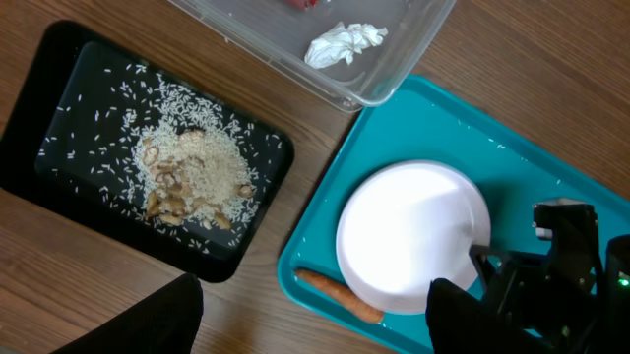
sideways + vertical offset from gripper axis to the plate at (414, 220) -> Aligning the claw with the plate at (414, 220) in the end effector's frame takes 0.118 m to the right and 0.142 m down.
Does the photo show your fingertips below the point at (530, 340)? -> No.
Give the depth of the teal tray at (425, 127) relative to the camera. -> I'd say 0.374 m.
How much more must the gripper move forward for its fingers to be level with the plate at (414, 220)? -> 0.250 m more.
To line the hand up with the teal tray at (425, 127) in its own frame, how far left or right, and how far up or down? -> The alignment correction needed for the teal tray at (425, 127) in the end effector's frame is 0.129 m to the right and 0.039 m down.
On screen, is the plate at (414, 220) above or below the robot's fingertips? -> In the frame, the plate at (414, 220) is above the robot's fingertips.
